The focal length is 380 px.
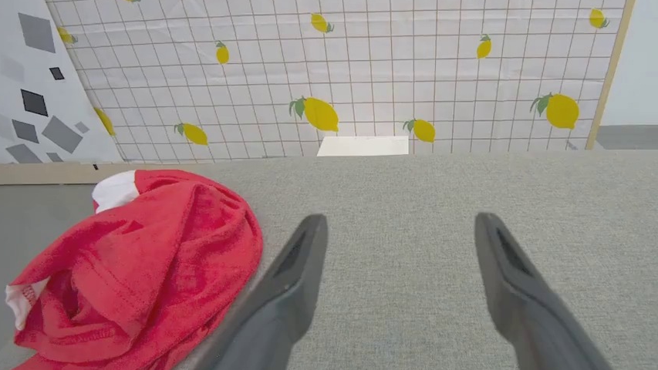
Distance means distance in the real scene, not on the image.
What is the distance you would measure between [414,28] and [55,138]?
3.306ft

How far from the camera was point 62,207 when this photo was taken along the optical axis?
114.6cm

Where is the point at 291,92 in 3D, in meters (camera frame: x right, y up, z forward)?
(-0.090, 0.224, 0.945)

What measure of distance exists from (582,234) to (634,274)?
0.05 metres

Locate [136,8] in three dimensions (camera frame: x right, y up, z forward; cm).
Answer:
(-41.6, 38.5, 88.9)

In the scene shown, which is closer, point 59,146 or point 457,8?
point 457,8

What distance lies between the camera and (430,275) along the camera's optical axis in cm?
27.8

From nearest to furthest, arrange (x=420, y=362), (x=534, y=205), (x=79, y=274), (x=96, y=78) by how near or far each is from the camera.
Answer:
(x=420, y=362) < (x=79, y=274) < (x=534, y=205) < (x=96, y=78)

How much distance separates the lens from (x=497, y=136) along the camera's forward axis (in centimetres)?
90.9

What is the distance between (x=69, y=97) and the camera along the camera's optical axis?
41.10 inches

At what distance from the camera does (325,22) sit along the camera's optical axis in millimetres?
839

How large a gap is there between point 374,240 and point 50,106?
1.09m

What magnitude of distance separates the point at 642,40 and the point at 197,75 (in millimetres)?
1123

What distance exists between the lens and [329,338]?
24.9cm

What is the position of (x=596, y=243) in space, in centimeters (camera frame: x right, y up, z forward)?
(21.5, -4.7, 27.5)

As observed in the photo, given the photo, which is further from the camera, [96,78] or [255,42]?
[96,78]

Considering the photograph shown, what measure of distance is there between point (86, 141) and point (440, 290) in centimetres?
114.9

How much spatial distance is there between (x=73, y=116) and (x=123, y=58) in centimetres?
24.7

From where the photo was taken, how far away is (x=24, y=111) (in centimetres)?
109.1

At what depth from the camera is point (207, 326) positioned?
0.27 m

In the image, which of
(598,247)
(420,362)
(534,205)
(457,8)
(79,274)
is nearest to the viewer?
(420,362)

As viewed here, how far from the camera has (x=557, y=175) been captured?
14.49 inches

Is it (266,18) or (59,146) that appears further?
(59,146)
